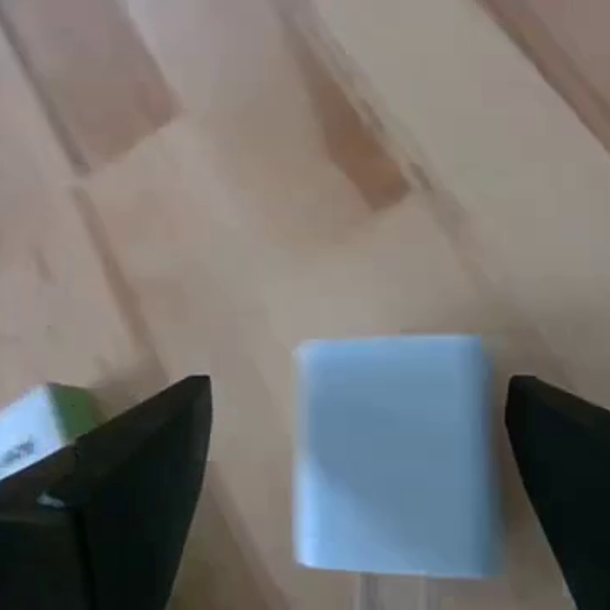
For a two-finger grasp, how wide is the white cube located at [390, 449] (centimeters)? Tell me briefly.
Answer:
Maybe 4cm.
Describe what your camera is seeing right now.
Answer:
I'm looking down at a wooden surface made of light and darker brown planks. A pale bluish-white block sits between two black gripper fingers, and a second small block with a white face and a green side is partly hidden at the left. The picture is somewhat blurry.
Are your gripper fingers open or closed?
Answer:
They are open, with a gap on each side of the pale block.
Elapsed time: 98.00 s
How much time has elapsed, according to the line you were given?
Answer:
98.00 s
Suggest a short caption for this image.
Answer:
Pale block between black gripper fingers
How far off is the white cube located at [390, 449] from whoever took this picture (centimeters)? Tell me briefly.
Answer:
About 10cm from the camera.
